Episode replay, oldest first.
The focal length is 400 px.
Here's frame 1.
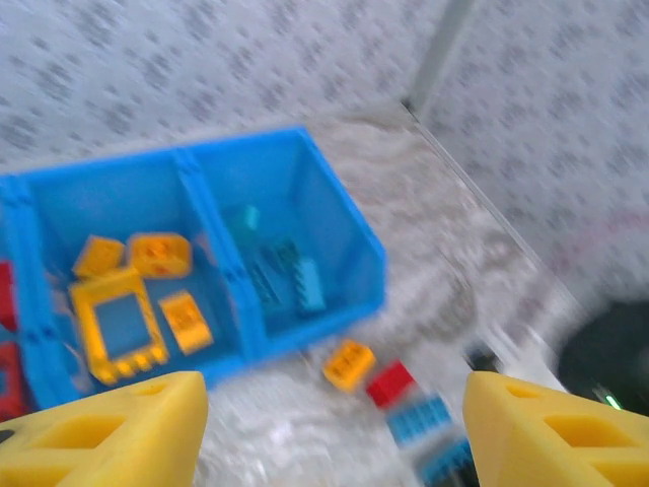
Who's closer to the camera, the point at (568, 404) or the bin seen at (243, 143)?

The point at (568, 404)

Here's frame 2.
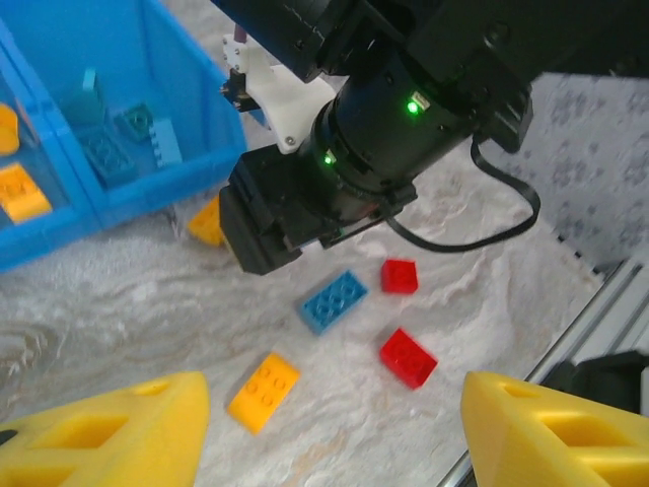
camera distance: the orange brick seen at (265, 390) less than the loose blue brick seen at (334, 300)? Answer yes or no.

Yes

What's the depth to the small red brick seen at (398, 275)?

40.6 cm

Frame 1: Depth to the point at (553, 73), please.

57.7 cm

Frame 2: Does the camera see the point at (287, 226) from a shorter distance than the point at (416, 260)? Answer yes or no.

Yes

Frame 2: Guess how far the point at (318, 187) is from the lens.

21.2 cm

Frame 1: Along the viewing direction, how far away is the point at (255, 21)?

52.4 cm

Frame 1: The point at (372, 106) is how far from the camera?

75.5 cm

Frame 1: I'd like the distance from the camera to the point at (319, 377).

43.5 cm

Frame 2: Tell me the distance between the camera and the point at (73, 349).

32.3 cm

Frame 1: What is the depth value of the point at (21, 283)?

31.2 cm

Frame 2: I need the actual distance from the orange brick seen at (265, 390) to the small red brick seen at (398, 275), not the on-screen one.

17.1 cm

